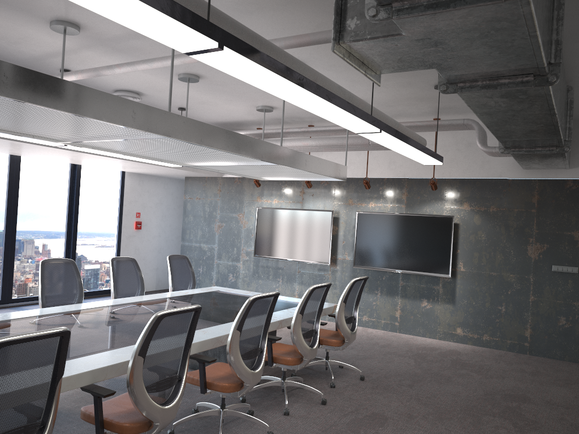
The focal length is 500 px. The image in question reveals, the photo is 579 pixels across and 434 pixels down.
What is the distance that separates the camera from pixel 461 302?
7697mm

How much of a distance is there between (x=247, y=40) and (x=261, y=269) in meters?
6.79

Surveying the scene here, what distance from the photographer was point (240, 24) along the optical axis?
3066 mm

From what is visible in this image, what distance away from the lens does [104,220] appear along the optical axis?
1002 cm

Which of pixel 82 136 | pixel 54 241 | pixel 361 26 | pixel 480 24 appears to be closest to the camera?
pixel 480 24

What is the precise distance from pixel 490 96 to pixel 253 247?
21.9 feet

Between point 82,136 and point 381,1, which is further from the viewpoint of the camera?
point 82,136

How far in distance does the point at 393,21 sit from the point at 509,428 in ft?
12.3

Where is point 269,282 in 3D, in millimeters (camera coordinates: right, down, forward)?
(-380, 1246, 9481)

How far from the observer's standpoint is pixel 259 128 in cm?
893

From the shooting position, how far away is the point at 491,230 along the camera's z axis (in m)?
7.52

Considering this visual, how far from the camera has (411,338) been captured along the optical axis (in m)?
7.82

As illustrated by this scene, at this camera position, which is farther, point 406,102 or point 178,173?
point 178,173

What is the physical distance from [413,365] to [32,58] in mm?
5736

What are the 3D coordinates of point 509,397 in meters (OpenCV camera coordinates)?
(2.32, 1.90, 5.27)

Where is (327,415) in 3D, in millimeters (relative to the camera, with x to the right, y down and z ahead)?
(337, 1776, 4494)

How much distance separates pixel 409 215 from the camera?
8.03 metres

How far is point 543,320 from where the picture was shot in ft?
23.4

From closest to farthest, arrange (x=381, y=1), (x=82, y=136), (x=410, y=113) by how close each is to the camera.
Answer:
(x=381, y=1) < (x=82, y=136) < (x=410, y=113)

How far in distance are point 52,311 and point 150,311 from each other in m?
0.88

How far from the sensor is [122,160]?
8103 millimetres

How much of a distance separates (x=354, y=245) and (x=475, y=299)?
2.09 meters

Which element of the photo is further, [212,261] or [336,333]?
[212,261]
